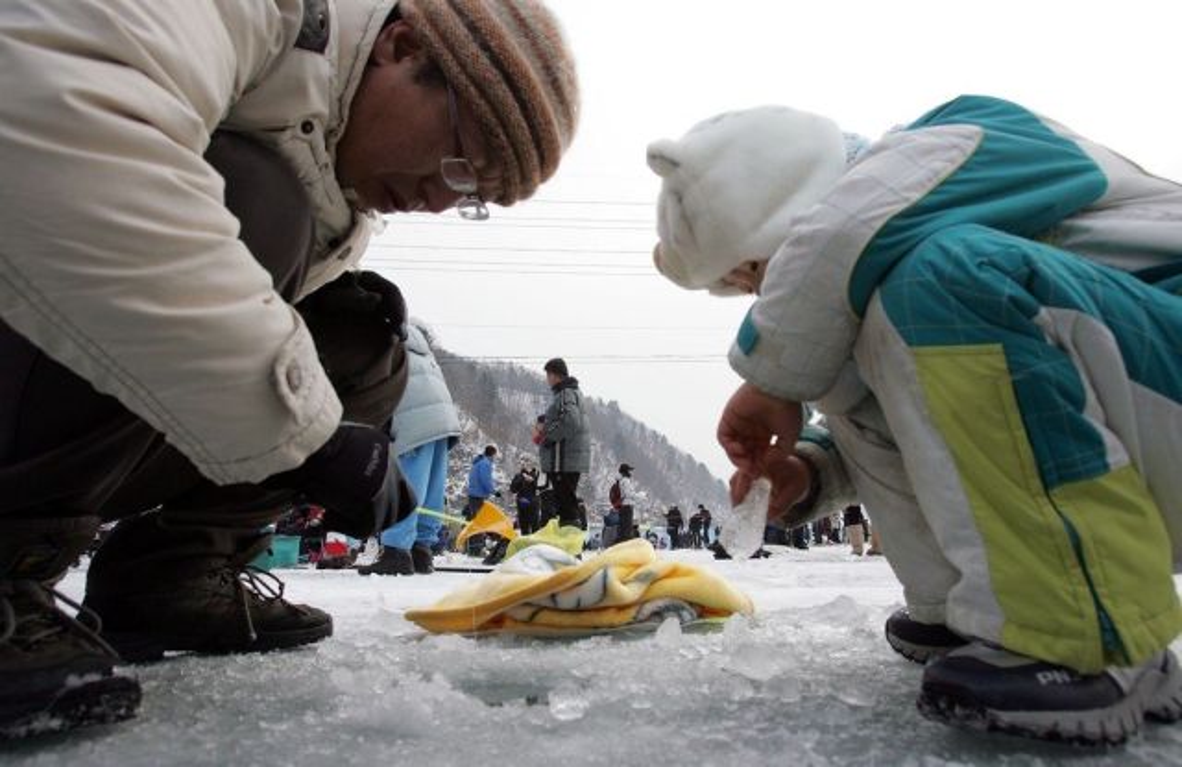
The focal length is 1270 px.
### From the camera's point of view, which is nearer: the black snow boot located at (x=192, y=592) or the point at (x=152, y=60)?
point at (x=152, y=60)

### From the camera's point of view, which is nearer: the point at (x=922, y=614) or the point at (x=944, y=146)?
point at (x=944, y=146)

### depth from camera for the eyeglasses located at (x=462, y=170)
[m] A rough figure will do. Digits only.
1.4

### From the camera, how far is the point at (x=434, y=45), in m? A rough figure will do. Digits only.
1.4

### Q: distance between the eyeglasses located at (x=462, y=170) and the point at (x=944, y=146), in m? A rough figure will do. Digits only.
0.5

